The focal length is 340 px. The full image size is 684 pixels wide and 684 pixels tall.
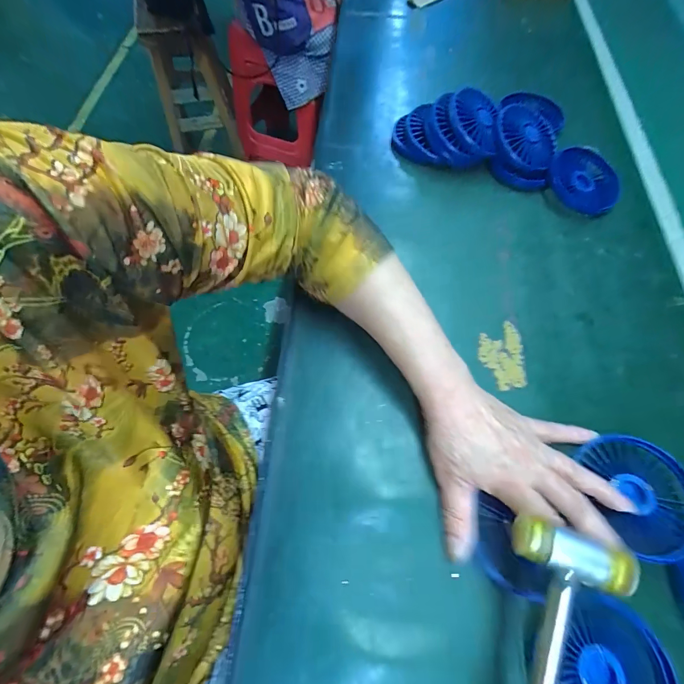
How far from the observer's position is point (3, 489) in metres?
0.151

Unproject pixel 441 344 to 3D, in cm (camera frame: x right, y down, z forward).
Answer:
(7.8, 0.2, 26.5)

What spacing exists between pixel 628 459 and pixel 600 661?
140 mm

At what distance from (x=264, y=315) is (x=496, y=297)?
2.902ft

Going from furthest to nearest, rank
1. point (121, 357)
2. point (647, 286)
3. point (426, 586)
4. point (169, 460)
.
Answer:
point (647, 286), point (426, 586), point (169, 460), point (121, 357)

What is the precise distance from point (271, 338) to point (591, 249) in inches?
34.69

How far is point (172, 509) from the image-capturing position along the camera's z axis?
0.231m

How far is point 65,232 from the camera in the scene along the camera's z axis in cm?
15.0

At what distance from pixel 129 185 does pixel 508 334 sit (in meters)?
0.324

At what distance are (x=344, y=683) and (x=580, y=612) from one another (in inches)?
6.60

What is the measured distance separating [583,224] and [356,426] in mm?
357

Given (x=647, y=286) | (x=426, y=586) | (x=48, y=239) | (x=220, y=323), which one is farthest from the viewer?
(x=220, y=323)

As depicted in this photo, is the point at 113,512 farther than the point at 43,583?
Yes

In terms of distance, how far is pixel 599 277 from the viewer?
14.37 inches

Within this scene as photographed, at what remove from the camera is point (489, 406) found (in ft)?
0.861

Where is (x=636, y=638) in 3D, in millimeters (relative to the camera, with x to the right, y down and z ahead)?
(196, 197, 225)

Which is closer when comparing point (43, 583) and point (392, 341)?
point (43, 583)

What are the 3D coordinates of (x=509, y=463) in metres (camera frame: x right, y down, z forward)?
(0.121, 0.088, 0.245)

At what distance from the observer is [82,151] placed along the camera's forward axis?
162 millimetres

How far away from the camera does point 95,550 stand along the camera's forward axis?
20.1cm

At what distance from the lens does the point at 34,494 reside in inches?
6.39

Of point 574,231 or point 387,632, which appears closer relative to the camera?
point 387,632

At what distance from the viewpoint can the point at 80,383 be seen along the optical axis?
16.7 centimetres
